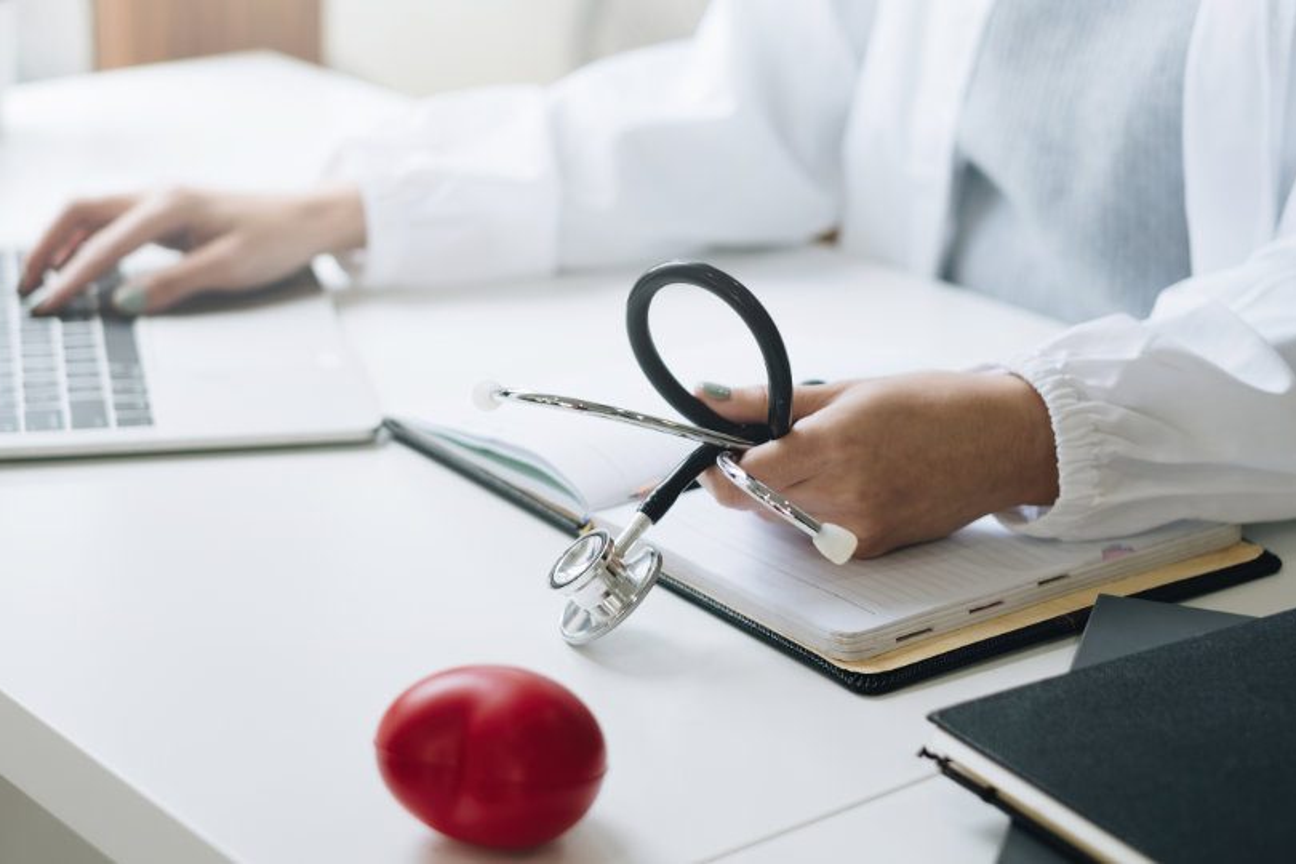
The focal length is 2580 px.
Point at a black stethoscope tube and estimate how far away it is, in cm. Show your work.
Pixel: (684, 394)
Endpoints: (700, 263), (711, 466)
Span in the image = √((711 − 700)² + (466 − 263)²) = 203 px
True span ≈ 6.7 cm
Depth = focal length × true span ÷ span in the image = 2580 × 6.7 ÷ 203 = 85.2 cm
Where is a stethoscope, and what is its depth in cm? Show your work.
Pixel: (719, 440)
Endpoints: (583, 644), (748, 290)
Span in the image = √((748 − 583)² + (644 − 290)²) = 391 px
True span ≈ 12.7 cm
Depth = focal length × true span ÷ span in the image = 2580 × 12.7 ÷ 391 = 83.8 cm
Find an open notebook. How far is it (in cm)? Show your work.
Pixel: (789, 572)
Endpoints: (388, 426), (1271, 572)
Span in the image = √((1271 − 388)² + (572 − 426)²) = 895 px
True span ≈ 30.6 cm
Depth = focal length × true span ÷ span in the image = 2580 × 30.6 ÷ 895 = 88.2 cm
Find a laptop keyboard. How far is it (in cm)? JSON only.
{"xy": [18, 356], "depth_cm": 105.3}
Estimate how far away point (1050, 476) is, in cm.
91.3
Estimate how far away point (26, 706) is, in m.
0.79
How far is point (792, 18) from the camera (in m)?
1.30
